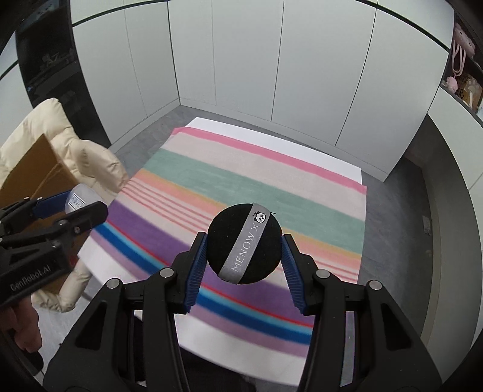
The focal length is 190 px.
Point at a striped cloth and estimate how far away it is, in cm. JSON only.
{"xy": [249, 328], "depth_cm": 23.3}
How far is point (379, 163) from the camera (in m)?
0.947
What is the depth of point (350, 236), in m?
0.330
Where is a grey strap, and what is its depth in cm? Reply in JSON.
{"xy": [234, 268], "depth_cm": 9.8}
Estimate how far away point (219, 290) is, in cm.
27.3
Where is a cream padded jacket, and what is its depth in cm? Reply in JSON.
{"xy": [94, 166], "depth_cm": 39.4}
